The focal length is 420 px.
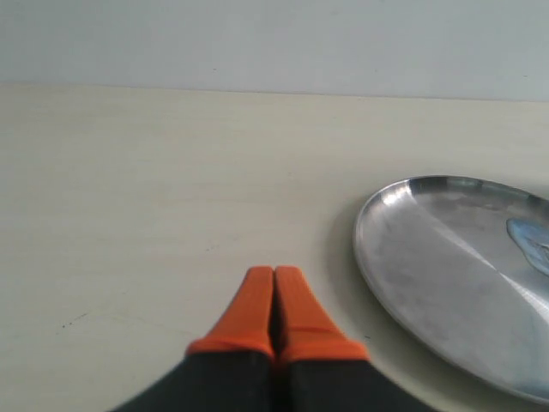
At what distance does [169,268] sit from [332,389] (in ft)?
0.96

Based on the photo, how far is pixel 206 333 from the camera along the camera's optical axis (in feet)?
0.96

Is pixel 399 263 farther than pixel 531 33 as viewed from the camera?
No

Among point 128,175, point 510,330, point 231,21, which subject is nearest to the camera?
point 510,330

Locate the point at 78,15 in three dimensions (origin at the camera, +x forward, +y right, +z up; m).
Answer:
(0.558, -0.254, 0.223)

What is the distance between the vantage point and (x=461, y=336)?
0.30 meters

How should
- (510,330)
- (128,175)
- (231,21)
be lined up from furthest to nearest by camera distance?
1. (231,21)
2. (128,175)
3. (510,330)

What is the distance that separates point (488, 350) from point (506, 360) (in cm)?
1.2

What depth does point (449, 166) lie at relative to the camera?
0.51m

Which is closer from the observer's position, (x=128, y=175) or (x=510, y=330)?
(x=510, y=330)

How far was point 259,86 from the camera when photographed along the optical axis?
2.098ft

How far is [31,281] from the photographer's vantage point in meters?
0.32

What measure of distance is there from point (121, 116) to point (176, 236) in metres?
0.24

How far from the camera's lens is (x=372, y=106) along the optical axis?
0.64m

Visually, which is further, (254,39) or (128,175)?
(254,39)

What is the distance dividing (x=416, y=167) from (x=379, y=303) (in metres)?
0.23

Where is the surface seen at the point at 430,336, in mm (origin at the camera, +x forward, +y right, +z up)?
(297, 110, -105)

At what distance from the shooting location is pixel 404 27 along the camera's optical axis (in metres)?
0.61

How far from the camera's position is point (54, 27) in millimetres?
564

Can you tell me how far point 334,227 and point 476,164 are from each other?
233mm

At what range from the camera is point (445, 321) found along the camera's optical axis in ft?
1.02

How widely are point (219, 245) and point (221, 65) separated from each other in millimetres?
338

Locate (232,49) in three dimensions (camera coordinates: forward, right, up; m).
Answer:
(0.603, -0.058, 0.195)
